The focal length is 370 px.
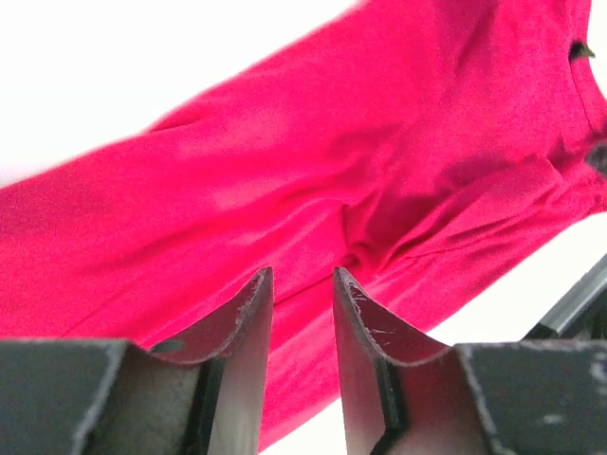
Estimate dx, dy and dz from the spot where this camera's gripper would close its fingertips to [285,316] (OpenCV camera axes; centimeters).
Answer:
(-1.1, 3.5, 7.7)

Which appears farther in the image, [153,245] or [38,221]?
[153,245]

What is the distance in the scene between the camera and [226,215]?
193 millimetres

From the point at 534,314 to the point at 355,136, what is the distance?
0.278 meters

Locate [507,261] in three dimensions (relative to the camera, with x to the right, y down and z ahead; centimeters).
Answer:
(16.6, 2.5, 30.4)

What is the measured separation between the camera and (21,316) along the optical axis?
166 mm

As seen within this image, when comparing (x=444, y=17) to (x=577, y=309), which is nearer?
(x=444, y=17)

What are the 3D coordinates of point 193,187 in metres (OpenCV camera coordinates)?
(-0.056, -0.021, 0.181)

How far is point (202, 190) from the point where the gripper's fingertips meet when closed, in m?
0.071

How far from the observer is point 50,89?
152mm

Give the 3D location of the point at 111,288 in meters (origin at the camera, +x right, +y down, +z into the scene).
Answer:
(-0.095, 0.028, 0.179)

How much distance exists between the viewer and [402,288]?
262 mm

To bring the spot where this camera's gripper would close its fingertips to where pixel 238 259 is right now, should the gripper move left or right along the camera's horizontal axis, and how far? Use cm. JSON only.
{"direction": "left", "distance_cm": 3.5}

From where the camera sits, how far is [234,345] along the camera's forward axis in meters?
0.072

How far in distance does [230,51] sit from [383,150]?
0.101 meters

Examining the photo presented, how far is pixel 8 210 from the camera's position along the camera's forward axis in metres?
0.153

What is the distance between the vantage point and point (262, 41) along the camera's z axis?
7.15 inches

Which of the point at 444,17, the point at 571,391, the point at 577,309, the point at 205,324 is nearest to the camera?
the point at 571,391

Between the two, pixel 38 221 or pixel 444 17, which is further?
pixel 444 17

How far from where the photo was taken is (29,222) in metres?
0.157

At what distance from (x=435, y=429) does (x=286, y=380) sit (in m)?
0.213

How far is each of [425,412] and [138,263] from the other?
0.553 feet

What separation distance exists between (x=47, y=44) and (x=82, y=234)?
3.12 inches

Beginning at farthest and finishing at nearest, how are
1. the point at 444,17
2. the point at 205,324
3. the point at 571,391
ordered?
the point at 444,17 → the point at 205,324 → the point at 571,391

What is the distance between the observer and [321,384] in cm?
25.3

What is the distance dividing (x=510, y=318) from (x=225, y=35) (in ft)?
1.093

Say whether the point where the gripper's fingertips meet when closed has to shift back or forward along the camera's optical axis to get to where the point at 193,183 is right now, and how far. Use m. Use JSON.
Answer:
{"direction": "forward", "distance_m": 0.031}
